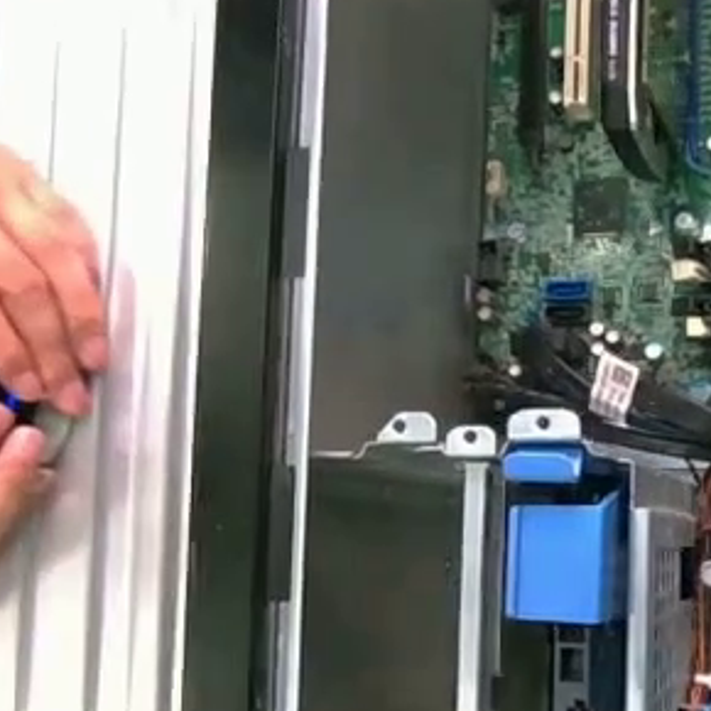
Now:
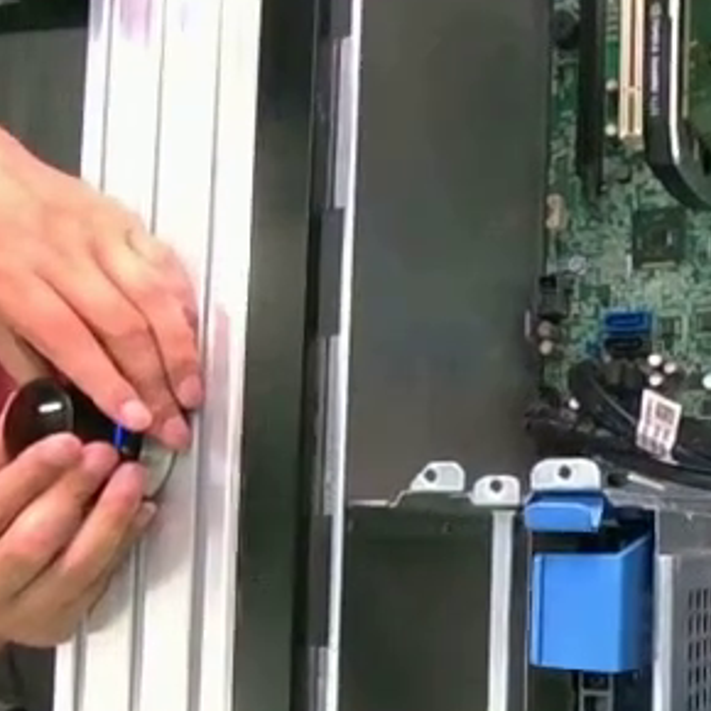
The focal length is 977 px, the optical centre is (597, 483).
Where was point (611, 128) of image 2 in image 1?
[555, 96]
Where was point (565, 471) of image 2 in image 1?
[543, 422]
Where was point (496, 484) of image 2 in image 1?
[470, 434]
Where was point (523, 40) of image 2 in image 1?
out of view
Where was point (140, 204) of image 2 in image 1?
[35, 152]
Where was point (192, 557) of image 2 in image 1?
[92, 531]
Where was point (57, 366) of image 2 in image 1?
out of view
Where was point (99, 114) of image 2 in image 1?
out of view
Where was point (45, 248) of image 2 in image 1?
out of view
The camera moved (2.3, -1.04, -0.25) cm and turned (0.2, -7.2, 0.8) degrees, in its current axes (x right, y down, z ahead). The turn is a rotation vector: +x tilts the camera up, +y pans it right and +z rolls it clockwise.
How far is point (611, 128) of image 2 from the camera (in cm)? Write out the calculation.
Match in image 1: (555, 96)
Lens distortion: small
Corrected for the turn = (555, 96) rotated by (-0.2, 7.2, -0.8) degrees = (673, 99)
Disparity in x = 673 - 611 = 62 px
Pixels from centre = 673 - 597 = 76 px
Depth = (focal length * move right - pixels from centre * move ahead) / disparity = (977 * 2.3 - 76 * (-0.25)) / 62 = (2247.1 - (-19)) / 62 = 2266.1 / 62 = 36.5 cm
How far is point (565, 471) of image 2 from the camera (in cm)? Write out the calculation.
Match in image 1: (543, 422)
Lens distortion: small
Corrected for the turn = (543, 422) rotated by (-0.2, 7.2, -0.8) degrees = (665, 425)
Disparity in x = 665 - 565 = 100 px
Pixels from centre = 665 - 597 = 68 px
Depth = (focal length * move right - pixels from centre * move ahead) / disparity = (977 * 2.3 - 68 * (-0.25)) / 100 = (2247.1 - (-17)) / 100 = 2264.1 / 100 = 22.6 cm
